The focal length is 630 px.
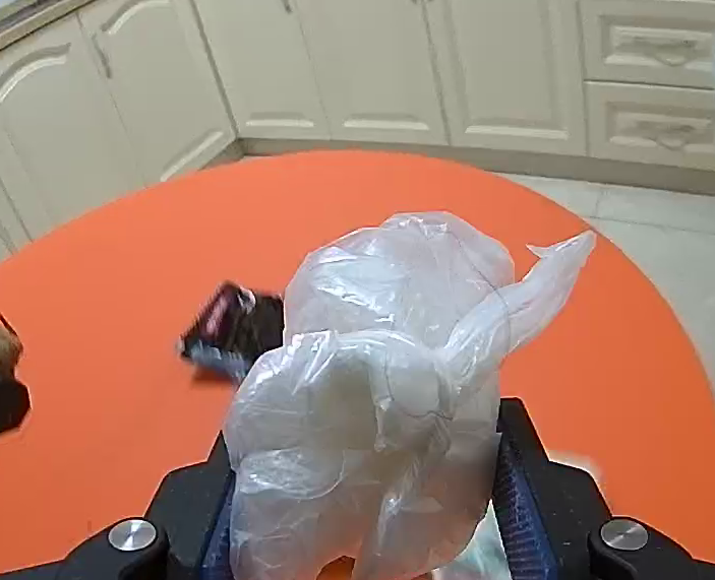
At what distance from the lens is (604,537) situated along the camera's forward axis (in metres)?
0.074

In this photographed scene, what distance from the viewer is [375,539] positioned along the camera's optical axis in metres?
0.095

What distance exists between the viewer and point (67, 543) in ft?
0.805

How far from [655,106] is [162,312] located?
1.359 metres

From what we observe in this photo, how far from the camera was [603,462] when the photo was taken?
0.736 ft

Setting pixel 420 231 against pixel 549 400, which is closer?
pixel 420 231

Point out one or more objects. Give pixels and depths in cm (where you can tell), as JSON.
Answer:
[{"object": "crumpled clear plastic bag", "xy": [379, 398]}, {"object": "cream kitchen cabinets", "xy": [481, 33], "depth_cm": 145.9}]

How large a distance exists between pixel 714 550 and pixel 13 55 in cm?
170.5

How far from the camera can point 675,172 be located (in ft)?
4.685

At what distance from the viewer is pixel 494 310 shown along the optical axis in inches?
4.20

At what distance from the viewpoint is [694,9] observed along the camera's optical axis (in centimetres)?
113.8

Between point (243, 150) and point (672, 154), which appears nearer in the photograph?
point (672, 154)

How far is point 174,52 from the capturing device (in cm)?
181.2

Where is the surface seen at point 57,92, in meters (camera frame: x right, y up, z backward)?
(-0.814, 0.521, -1.506)

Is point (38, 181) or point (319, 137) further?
point (319, 137)

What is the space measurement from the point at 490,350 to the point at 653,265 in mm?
1357

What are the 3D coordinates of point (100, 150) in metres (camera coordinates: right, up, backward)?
(-0.734, 0.389, -1.661)

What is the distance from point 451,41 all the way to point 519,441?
1.578 m
